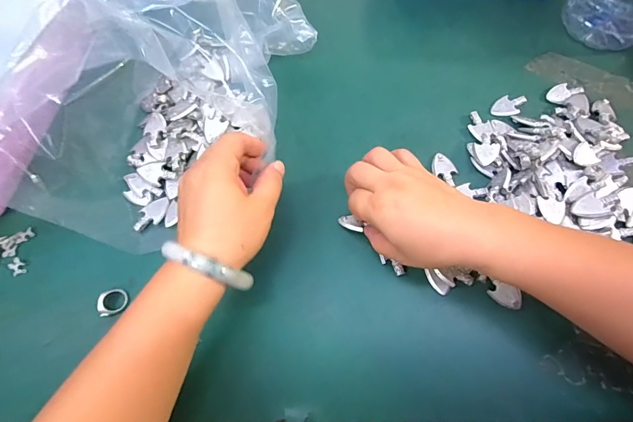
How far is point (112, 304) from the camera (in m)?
0.312
